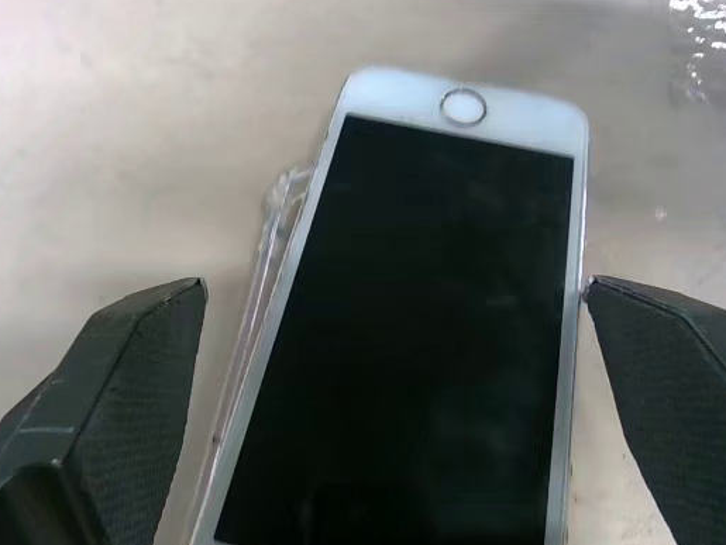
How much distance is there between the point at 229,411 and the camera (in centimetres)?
10.3

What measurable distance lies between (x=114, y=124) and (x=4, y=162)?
2.8 cm

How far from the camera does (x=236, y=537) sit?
84 millimetres

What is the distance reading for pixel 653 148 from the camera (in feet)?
0.473

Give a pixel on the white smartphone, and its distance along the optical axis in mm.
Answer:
(422, 344), 100 mm

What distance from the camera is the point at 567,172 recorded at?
12.2cm

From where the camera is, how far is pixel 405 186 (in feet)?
0.381

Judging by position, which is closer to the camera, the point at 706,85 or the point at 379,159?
the point at 379,159

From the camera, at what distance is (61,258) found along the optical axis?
0.123 meters

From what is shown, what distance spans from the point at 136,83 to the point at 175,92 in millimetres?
12

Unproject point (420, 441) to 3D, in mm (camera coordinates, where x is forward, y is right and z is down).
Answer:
(92, 10, 28)

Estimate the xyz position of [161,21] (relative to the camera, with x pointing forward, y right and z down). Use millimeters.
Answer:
(160, -59, -73)

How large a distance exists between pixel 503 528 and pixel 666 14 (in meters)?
0.161

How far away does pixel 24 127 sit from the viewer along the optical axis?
0.140m

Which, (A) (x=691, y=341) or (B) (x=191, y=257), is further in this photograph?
(B) (x=191, y=257)

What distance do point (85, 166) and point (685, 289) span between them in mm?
145

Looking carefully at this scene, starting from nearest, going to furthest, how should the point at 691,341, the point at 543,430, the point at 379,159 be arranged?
the point at 691,341 → the point at 543,430 → the point at 379,159

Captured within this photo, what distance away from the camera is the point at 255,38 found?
0.515 ft

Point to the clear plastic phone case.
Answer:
[269,237]
